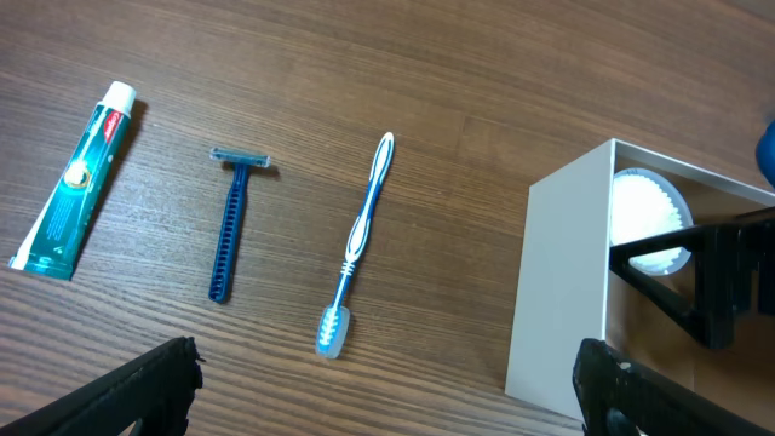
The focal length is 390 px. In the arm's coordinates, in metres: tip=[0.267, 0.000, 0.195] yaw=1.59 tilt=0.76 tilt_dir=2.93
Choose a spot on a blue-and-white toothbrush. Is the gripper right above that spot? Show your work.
Blue-and-white toothbrush: pixel (334, 320)
Where the gripper would land: (328, 339)
Gap right in the image ≈ 0.004 m
Gap up in the image ≈ 0.013 m
Image right, in the arm's axes = (cos(yaw), sin(yaw)) = (cos(1.59), sin(1.59)) = (-0.019, 1.000)
Image up, in the arm's axes = (-sin(yaw), cos(yaw)) = (-1.000, -0.019)
Move = gap right × image right + gap up × image up = 0.004 × (-0.019, 1.000) + 0.013 × (-1.000, -0.019) = (-0.013, 0.004) m
Goal = tip + move = (0.267, 0.000) + (-0.013, 0.004) = (0.254, 0.004) m
Distance to move = √((-0.013)² + 0.004²) = 0.014 m
Lined up (within 0.02 m)? 0.014 < 0.02, so yes
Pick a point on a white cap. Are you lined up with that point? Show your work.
White cap: pixel (119, 96)
Where the gripper would land: (328, 339)
Gap right in the image ≈ -0.161 m
Gap up in the image ≈ 0.168 m
Image right, in the arm's axes = (cos(yaw), sin(yaw)) = (cos(1.59), sin(1.59)) = (-0.019, 1.000)
Image up, in the arm's axes = (-sin(yaw), cos(yaw)) = (-1.000, -0.019)
Move = gap right × image right + gap up × image up = -0.161 × (-0.019, 1.000) + 0.168 × (-1.000, -0.019) = (-0.165, -0.164) m
Goal = tip + move = (0.267, 0.000) + (-0.165, -0.164) = (0.102, -0.164) m
Distance to move = √((-0.165)² + (-0.164)²) = 0.233 m
Lined up (within 0.02 m)? 0.233 ≥ 0.02, so no
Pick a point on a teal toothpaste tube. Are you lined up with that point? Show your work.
Teal toothpaste tube: pixel (46, 254)
Where the gripper would land: (328, 339)
Gap right in the image ≈ -0.189 m
Gap up in the image ≈ 0.052 m
Image right, in the arm's axes = (cos(yaw), sin(yaw)) = (cos(1.59), sin(1.59)) = (-0.019, 1.000)
Image up, in the arm's axes = (-sin(yaw), cos(yaw)) = (-1.000, -0.019)
Move = gap right × image right + gap up × image up = -0.189 × (-0.019, 1.000) + 0.052 × (-1.000, -0.019) = (-0.048, -0.190) m
Goal = tip + move = (0.267, 0.000) + (-0.048, -0.190) = (0.219, -0.190) m
Distance to move = √((-0.048)² + (-0.190)²) = 0.196 m
Lined up (within 0.02 m)? 0.196 ≥ 0.02, so no
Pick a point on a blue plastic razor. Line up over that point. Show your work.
Blue plastic razor: pixel (244, 159)
Where the gripper would land: (328, 339)
Gap right in the image ≈ -0.070 m
Gap up in the image ≈ 0.130 m
Image right, in the arm's axes = (cos(yaw), sin(yaw)) = (cos(1.59), sin(1.59)) = (-0.019, 1.000)
Image up, in the arm's axes = (-sin(yaw), cos(yaw)) = (-1.000, -0.019)
Move = gap right × image right + gap up × image up = -0.070 × (-0.019, 1.000) + 0.130 × (-1.000, -0.019) = (-0.129, -0.072) m
Goal = tip + move = (0.267, 0.000) + (-0.129, -0.072) = (0.138, -0.072) m
Distance to move = √((-0.129)² + (-0.072)²) = 0.148 m
Lined up already (within 0.02 m)? 0.148 ≥ 0.02, so no
